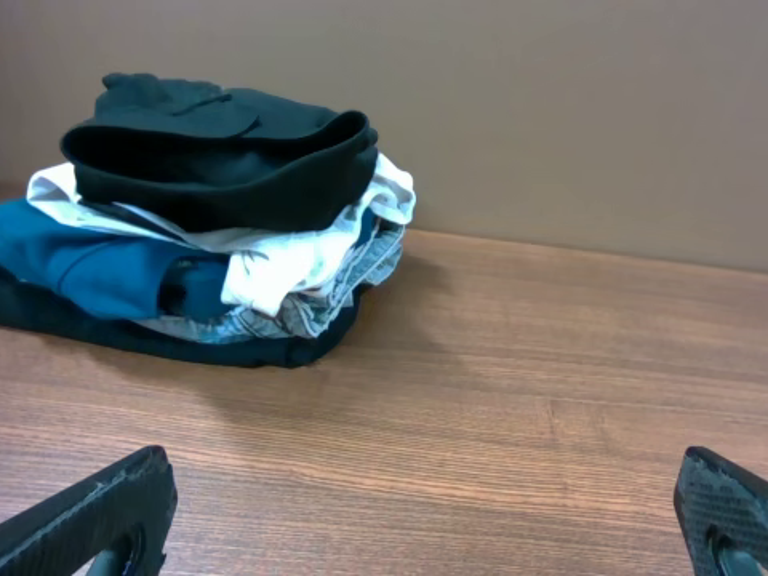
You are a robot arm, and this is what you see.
Need the left-right offset of the black garment near (228,159) wrt the fingertips. Round it.
Left 12 centimetres
how much further forward from fingertips to the black garment near (228,159)
Round it.
About 25 centimetres
